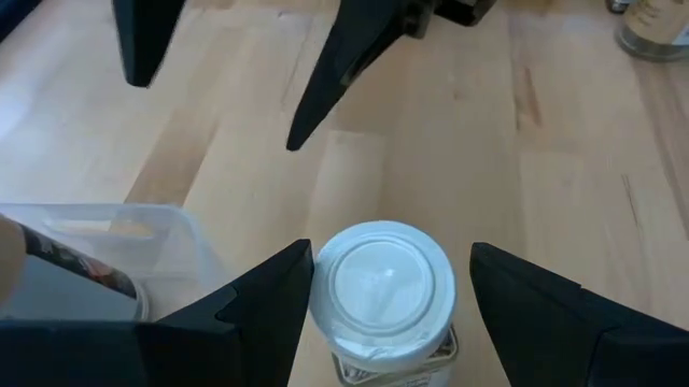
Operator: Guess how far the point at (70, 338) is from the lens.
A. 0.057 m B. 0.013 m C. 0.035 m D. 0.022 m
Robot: C
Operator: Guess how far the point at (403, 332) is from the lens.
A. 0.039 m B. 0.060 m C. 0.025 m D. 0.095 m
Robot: D
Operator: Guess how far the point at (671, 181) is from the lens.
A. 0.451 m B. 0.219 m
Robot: B
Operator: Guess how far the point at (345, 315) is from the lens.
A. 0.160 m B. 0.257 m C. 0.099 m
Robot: C
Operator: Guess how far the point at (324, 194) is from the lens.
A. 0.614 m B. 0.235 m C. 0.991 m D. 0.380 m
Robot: B
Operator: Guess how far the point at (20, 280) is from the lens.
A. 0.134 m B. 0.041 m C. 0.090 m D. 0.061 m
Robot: A
